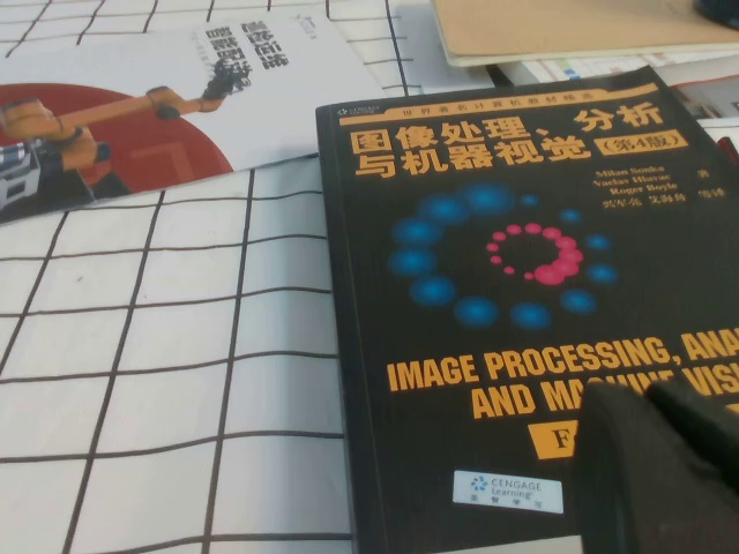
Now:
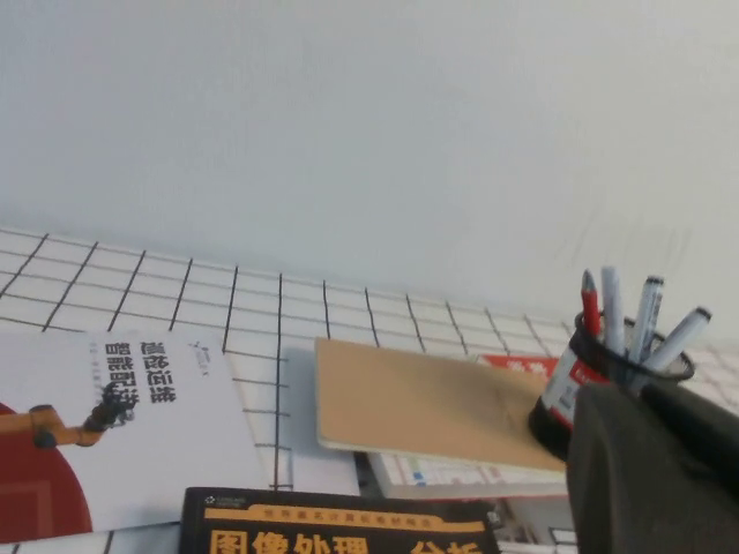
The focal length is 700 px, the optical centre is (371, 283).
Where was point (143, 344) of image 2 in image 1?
[243, 25]
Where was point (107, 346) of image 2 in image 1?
[208, 32]
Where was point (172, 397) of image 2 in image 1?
[285, 62]
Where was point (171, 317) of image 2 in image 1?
[266, 4]
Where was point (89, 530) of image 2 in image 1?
[229, 170]
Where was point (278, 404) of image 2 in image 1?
[398, 53]
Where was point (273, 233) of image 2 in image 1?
out of view
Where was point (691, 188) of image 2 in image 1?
out of view
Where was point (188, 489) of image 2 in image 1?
[318, 109]
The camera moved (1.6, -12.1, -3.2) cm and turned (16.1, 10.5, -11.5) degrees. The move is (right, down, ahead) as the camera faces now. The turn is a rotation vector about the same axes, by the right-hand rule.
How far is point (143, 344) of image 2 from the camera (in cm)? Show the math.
Match in image 1: (243, 25)
Lens distortion: small
Without the rotation = (243, 25) rotated by (-16.1, -10.5, 11.5) degrees = (152, 193)
Parallax in y = 193 - 344 = -151 px
Pixels from centre = 193 - 283 = -90 px
Depth = (focal length * move down - pixels from centre * move ahead) / parallax = (700 * (-12.1) - (-90) * (-3.2)) / (-151) = (-8470 - 288) / (-151) = -8758 / (-151) = 58.0 cm
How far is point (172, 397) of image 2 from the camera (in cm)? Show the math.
Match in image 1: (285, 62)
Lens distortion: small
Without the rotation = (285, 62) rotated by (-16.1, -10.5, 11.5) degrees = (185, 236)
Parallax in y = 236 - 397 = -161 px
Pixels from centre = 236 - 283 = -47 px
Depth = (focal length * move down - pixels from centre * move ahead) / parallax = (700 * (-12.1) - (-47) * (-3.2)) / (-161) = (-8470 - 150.4) / (-161) = -8620.4 / (-161) = 53.5 cm
